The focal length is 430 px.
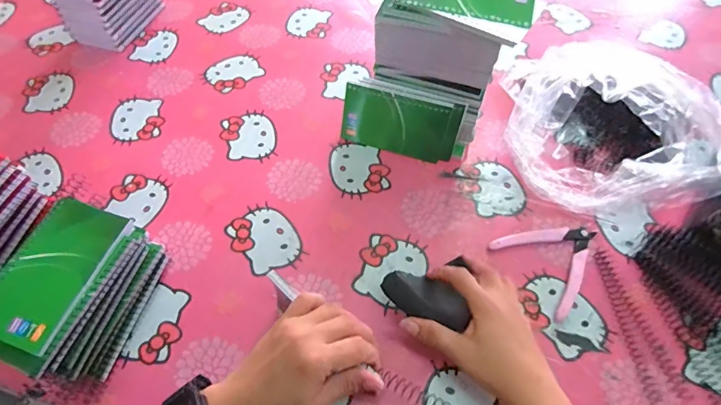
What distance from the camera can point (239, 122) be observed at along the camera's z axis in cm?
58.4

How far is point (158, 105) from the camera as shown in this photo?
59.8 centimetres

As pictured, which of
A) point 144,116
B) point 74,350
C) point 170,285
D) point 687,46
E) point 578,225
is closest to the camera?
point 74,350

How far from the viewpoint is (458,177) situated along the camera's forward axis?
54.0cm

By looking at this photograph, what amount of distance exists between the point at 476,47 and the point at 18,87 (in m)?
0.65

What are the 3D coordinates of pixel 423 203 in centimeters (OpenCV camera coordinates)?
(7.4, 0.1, 52.0)

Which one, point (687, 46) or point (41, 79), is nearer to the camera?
point (41, 79)

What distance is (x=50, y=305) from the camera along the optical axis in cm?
35.4

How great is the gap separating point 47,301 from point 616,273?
1.789 feet

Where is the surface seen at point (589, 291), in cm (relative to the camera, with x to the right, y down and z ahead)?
(23.5, 9.1, 46.2)

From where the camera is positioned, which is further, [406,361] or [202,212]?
[202,212]

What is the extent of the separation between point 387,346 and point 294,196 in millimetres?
205

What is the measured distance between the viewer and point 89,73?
63.2cm

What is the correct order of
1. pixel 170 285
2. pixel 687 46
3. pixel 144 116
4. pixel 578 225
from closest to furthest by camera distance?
1. pixel 170 285
2. pixel 578 225
3. pixel 144 116
4. pixel 687 46

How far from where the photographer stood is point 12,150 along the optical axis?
1.780 ft

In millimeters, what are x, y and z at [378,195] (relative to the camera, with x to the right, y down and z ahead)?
(21, -9, 526)

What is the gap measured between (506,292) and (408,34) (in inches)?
10.81

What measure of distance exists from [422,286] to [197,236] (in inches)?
10.23

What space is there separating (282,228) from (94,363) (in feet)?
0.73

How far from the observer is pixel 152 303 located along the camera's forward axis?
0.45 m

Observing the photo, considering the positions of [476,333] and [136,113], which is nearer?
[476,333]

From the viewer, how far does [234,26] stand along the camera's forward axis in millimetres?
700

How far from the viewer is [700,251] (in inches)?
18.49
